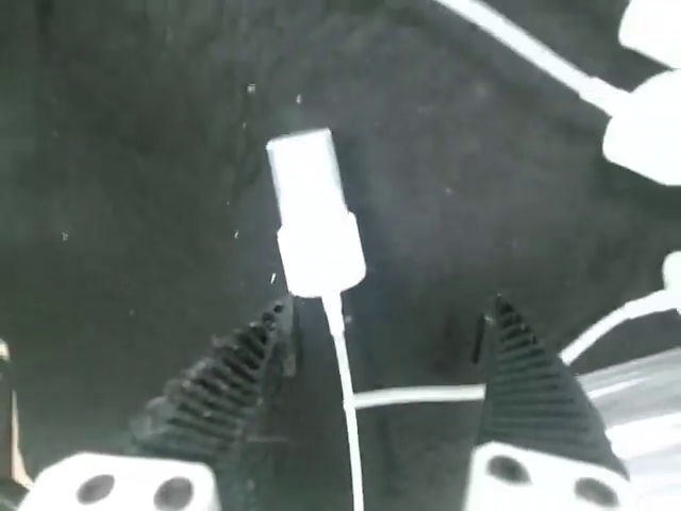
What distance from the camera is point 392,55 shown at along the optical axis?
0.430ft

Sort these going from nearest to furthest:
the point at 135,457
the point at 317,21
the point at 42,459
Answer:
the point at 135,457 → the point at 317,21 → the point at 42,459

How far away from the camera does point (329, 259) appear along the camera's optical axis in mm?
133

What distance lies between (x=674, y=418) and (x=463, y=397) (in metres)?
0.064

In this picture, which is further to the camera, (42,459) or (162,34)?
(42,459)

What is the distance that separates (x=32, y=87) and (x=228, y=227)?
0.067 meters

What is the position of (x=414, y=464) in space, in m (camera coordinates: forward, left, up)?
(0.184, -0.031, -0.081)

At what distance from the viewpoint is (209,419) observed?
91 millimetres

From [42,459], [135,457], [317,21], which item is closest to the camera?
[135,457]

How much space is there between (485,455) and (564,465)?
12 mm

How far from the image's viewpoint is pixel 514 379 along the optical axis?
0.321 ft

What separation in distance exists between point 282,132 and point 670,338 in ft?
0.465

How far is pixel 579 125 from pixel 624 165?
0.018m

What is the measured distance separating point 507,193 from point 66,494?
0.128 metres

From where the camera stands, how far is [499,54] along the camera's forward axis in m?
0.130

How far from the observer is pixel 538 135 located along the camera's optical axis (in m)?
0.137

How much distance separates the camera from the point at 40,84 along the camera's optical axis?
0.137 m

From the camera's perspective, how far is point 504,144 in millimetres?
138

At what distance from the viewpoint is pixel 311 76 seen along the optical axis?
13.4 cm

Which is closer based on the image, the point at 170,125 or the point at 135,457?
the point at 135,457

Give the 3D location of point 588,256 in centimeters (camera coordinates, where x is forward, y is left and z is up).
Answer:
(15.0, -7.9, -0.2)

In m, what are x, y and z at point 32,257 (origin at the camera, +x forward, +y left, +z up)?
(0.157, 0.098, -0.002)
